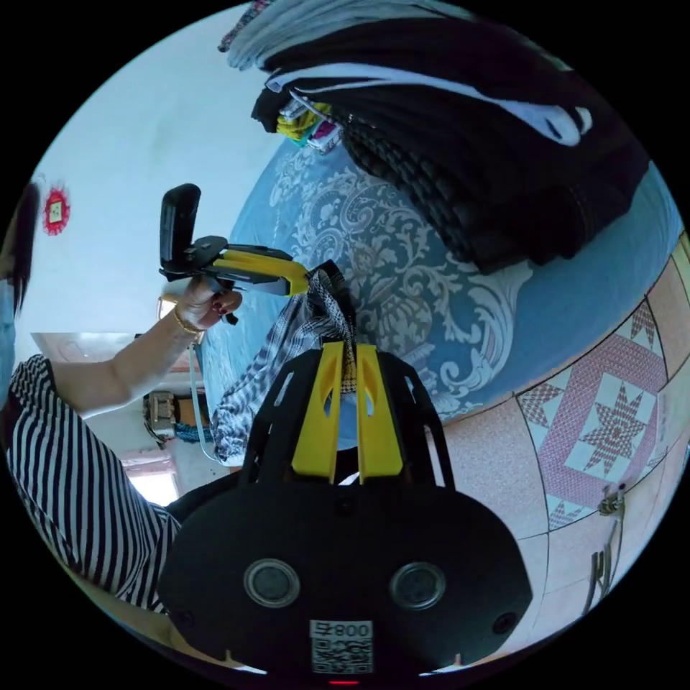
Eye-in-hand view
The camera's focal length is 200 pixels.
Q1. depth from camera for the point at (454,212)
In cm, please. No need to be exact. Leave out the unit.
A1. 11

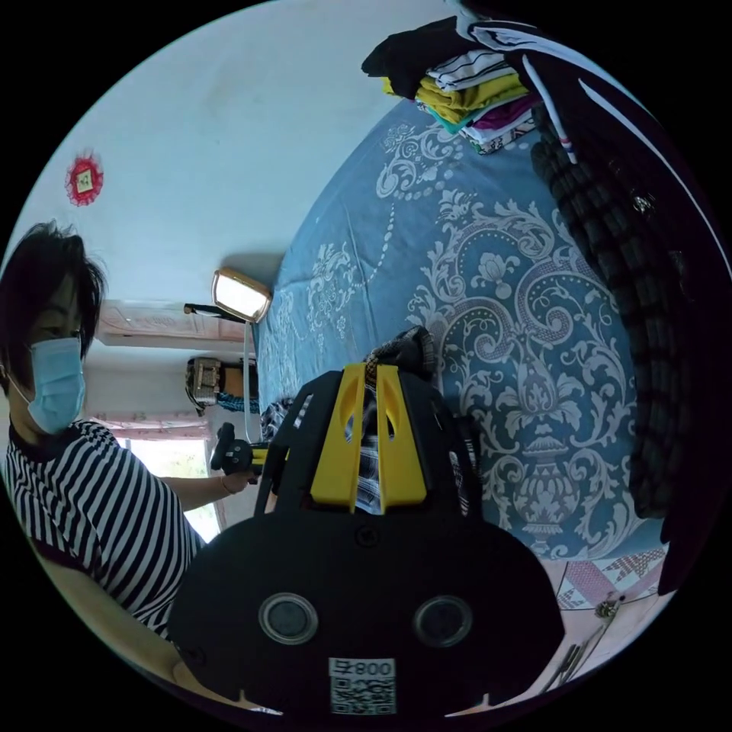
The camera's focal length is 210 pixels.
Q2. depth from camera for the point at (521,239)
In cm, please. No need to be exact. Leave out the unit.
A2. 16

